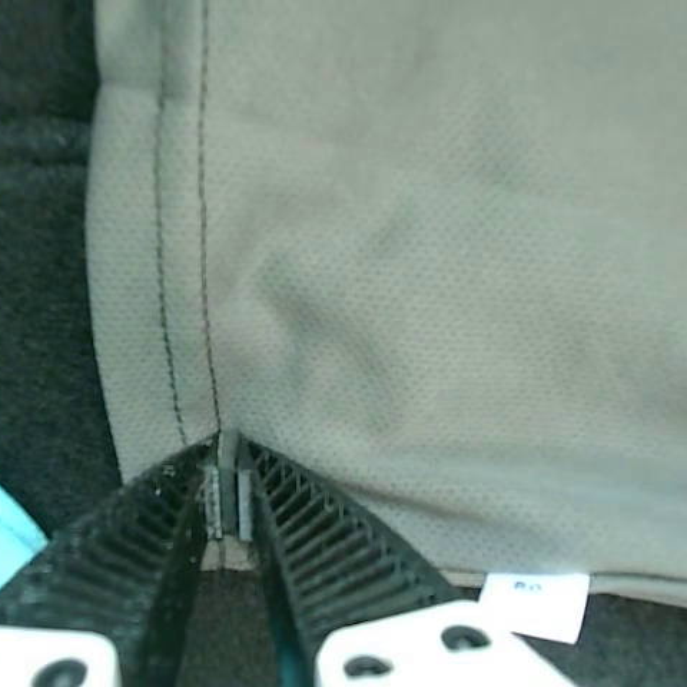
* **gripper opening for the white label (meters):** 0.014
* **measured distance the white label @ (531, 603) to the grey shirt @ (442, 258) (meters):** 0.084
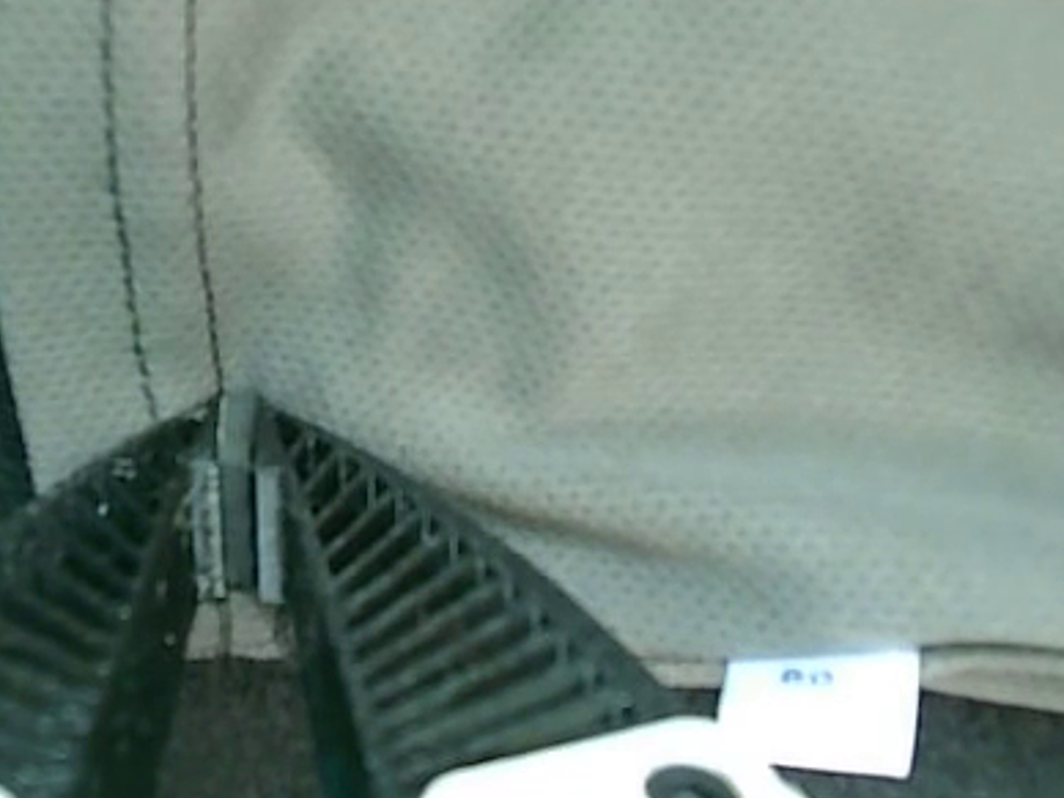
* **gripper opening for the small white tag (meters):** 0.014
